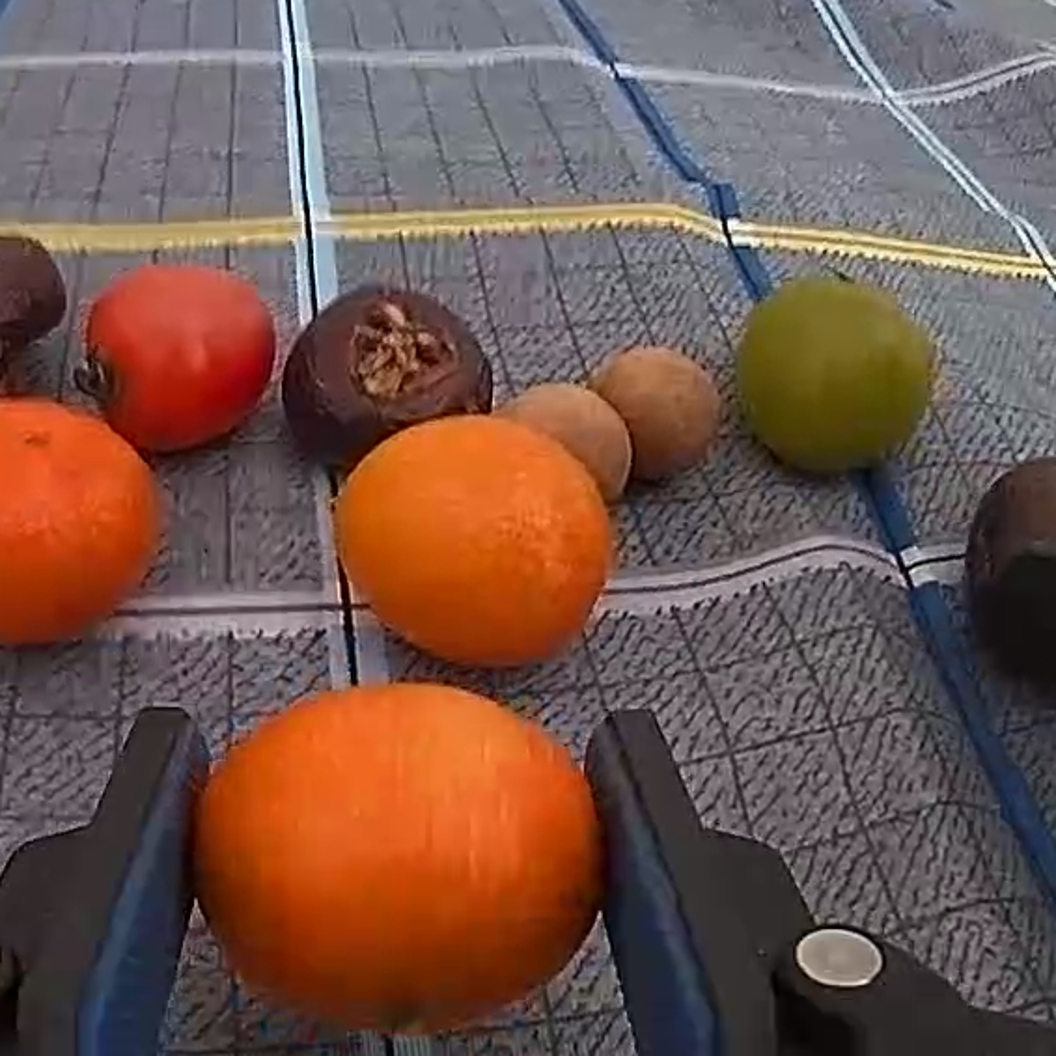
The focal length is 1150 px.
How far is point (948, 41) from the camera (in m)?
0.377
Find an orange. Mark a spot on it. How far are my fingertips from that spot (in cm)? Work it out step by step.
Where the fingertips would meet: at (397, 749), depth ≈ 13.1 cm
Orange: at (474, 530), depth ≈ 15.5 cm
Forward = object depth − fingertip depth = 15.5 − 13.1 = 2.4 cm
Right of the fingertips ≈ 1.0 cm
Down from the fingertips ≈ -2.4 cm
Straight-line distance = √(forward² + right² + down²) = √(2.4² + 1.0² + (-2.4)²) = 3.5 cm
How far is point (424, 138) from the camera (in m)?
0.299
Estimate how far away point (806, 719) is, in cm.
16.6
